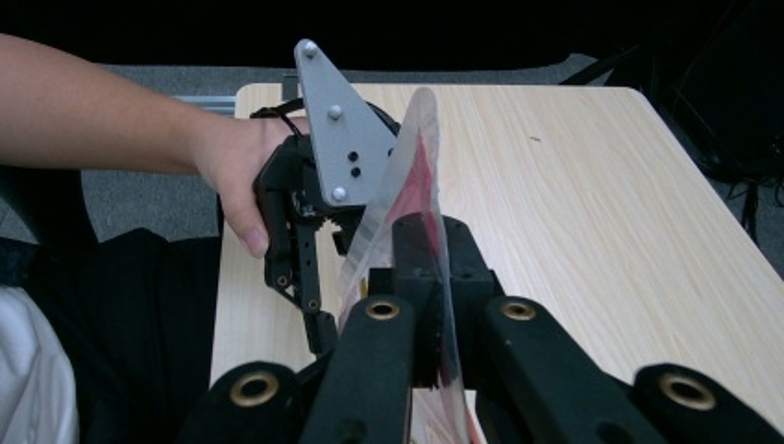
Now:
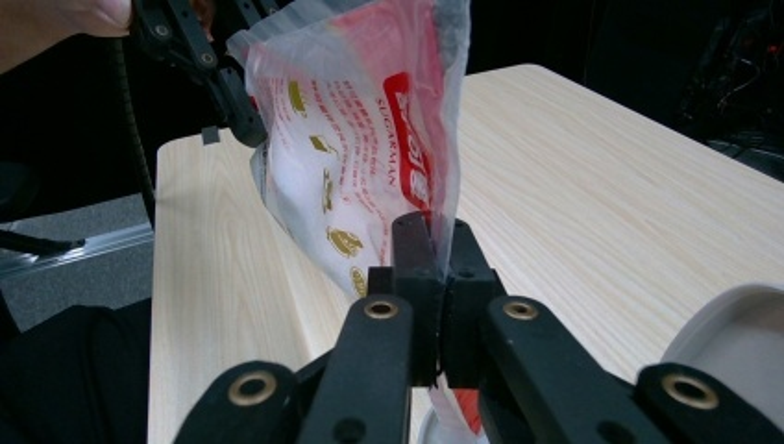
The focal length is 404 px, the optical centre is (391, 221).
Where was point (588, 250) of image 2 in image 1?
[609, 351]
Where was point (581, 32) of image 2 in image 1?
[706, 20]
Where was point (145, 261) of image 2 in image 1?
hidden
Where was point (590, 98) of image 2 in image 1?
[678, 161]
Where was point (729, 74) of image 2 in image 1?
out of view
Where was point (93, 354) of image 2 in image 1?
[158, 292]
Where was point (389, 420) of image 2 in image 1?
on the gripper
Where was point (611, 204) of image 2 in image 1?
[648, 304]
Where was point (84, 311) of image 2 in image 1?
[151, 242]
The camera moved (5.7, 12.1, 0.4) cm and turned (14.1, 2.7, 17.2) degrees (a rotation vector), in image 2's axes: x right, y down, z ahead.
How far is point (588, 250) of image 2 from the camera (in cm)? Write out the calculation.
Same point in image 1: (609, 351)
Lens distortion: small
Corrected for the turn = (609, 351) rotated by (-14.1, -2.7, -17.2) degrees = (650, 389)
Disparity in y = 389 - 250 = 139 px
Pixels from centre = 389 - 221 = 168 px
Depth = (focal length * move down - pixels from centre * move ahead) / disparity = (404 * 12.1 - 168 * 0.4) / 139 = (4888.4 - 67.2) / 139 = 4821.2 / 139 = 34.7 cm
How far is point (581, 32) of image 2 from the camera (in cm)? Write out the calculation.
Same point in image 1: (706, 20)
Lens distortion: small
Corrected for the turn = (706, 20) rotated by (-14.1, -2.7, -17.2) degrees = (597, 67)
Disparity in y = 67 - 32 = 35 px
Pixels from centre = 67 - 221 = -154 px
Depth = (focal length * move down - pixels from centre * move ahead) / disparity = (404 * 12.1 - (-154) * 0.4) / 35 = (4888.4 - (-61.6)) / 35 = 4950 / 35 = 141.4 cm
